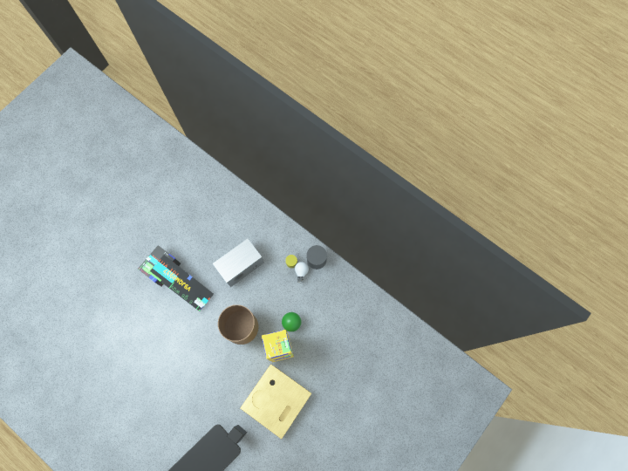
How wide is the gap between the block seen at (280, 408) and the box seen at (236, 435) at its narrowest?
30 mm

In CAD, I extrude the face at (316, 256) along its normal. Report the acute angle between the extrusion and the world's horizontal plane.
90 deg

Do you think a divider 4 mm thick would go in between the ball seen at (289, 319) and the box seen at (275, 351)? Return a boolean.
true

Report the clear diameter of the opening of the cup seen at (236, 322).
72 mm

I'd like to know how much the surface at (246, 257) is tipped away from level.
0 deg

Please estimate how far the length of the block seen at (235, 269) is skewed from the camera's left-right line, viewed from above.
38 deg

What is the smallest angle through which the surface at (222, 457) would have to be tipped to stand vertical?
90 deg

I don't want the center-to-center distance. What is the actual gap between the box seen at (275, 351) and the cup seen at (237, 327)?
29 mm

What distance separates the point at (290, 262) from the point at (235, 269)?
124 mm

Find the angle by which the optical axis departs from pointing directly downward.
16 deg

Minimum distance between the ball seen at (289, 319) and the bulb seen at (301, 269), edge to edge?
68 mm

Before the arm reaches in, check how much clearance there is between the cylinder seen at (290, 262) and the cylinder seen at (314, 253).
22 mm

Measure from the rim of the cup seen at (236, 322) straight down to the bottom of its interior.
79 mm

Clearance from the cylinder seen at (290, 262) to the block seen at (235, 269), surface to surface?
50 mm

